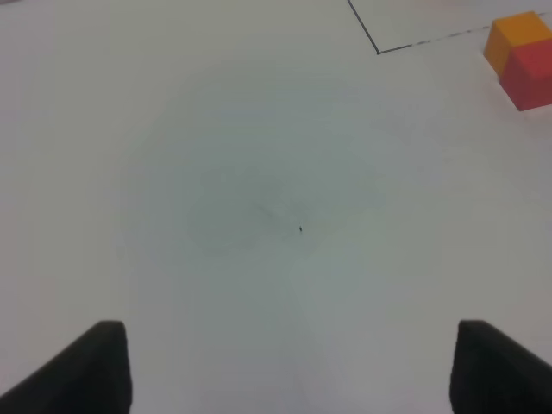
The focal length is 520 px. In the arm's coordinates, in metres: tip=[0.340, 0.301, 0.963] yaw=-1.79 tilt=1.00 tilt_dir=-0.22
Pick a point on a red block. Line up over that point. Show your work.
Red block: pixel (526, 81)
Going straight down, the gripper lands: below the image
Gap right in the image ≈ 0.212 m
Gap up in the image ≈ 0.303 m
Image right, in the arm's axes = (cos(yaw), sin(yaw)) = (cos(-1.79), sin(-1.79)) = (-0.217, -0.976)
Image up, in the arm's axes = (-sin(yaw), cos(yaw)) = (0.976, -0.217)
Move = gap right * image right + gap up * image up = 0.212 * (-0.217, -0.976) + 0.303 * (0.976, -0.217) = (0.250, -0.273) m
New position = tip + move = (0.340, 0.301) + (0.250, -0.273) = (0.590, 0.028) m
Length of the move = sqrt(0.250^2 + (-0.273)^2) = 0.370 m
Lined up before moving (within 0.02 m)? 0.370 >= 0.02, so no
